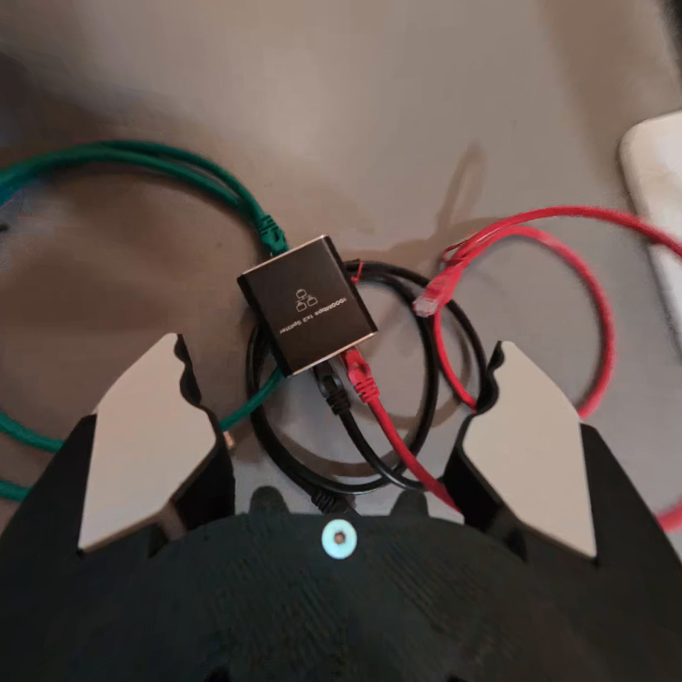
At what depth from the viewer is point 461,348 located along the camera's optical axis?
0.201 metres

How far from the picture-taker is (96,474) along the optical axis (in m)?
0.064

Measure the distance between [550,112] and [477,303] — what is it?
16.8 cm

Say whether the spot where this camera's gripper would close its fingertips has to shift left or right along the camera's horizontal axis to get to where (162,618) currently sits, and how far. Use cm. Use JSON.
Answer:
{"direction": "left", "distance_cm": 2.5}

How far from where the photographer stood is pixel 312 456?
0.584 feet

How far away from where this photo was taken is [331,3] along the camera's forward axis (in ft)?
0.625

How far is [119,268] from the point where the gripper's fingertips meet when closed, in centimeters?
12.8

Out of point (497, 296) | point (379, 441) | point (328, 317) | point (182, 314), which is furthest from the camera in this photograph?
point (497, 296)

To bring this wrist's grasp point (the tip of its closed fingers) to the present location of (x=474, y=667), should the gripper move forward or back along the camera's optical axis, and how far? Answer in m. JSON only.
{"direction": "back", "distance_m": 0.108}

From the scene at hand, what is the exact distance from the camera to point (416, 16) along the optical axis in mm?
204

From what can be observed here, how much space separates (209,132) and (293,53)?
78 millimetres

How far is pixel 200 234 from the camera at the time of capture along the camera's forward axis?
169 mm

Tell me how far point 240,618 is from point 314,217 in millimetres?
185

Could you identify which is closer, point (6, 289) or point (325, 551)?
point (325, 551)

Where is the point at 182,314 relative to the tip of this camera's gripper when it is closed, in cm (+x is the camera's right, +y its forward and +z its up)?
(-9.1, 2.0, 0.8)

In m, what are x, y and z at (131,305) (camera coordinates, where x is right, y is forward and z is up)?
(-0.117, 0.160, 0.020)

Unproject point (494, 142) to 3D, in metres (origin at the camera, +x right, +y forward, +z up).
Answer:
(0.114, 0.213, 0.148)

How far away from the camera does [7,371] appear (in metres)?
0.147

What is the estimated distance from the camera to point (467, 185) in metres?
0.207

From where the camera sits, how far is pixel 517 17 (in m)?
0.221

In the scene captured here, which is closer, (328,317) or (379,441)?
(328,317)

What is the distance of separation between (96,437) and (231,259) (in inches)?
4.87

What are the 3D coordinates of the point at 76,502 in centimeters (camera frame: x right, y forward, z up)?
(-5.4, 5.8, -3.3)

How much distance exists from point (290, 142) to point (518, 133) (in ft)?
0.570

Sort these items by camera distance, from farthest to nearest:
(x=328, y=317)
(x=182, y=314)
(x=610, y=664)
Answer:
(x=182, y=314), (x=328, y=317), (x=610, y=664)

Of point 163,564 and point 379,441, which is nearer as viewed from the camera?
point 163,564

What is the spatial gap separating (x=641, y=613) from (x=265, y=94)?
25.7 centimetres
